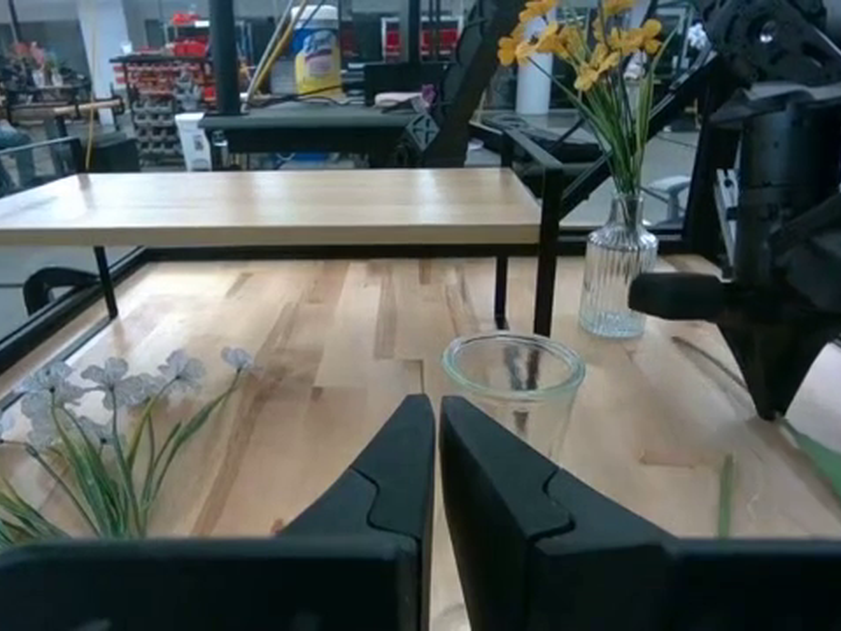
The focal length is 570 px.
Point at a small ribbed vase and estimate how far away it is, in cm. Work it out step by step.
Position in the image: (619, 244)
Opposite edges: (612, 336), (628, 197)
Apparent size = sqrt((628 - 612)^2 + (336 - 197)^2) = 140 px
Real size: about 12.8 cm
Distance = focal length * real size / apparent size = 570 * 12.8 / 140 = 52.1 cm
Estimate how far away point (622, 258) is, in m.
0.513
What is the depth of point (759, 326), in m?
0.360
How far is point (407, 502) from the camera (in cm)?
6.5
